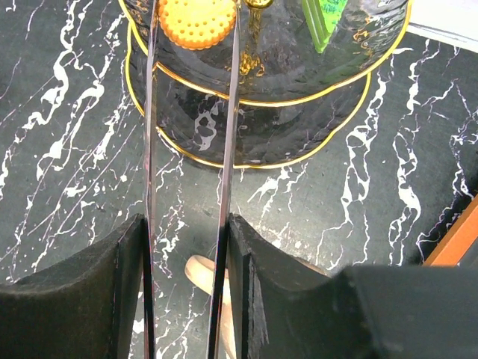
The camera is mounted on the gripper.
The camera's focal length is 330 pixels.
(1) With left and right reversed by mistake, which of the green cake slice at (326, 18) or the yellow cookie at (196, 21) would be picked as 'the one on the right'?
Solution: the yellow cookie
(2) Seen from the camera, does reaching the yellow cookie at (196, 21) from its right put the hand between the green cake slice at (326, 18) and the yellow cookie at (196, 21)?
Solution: yes
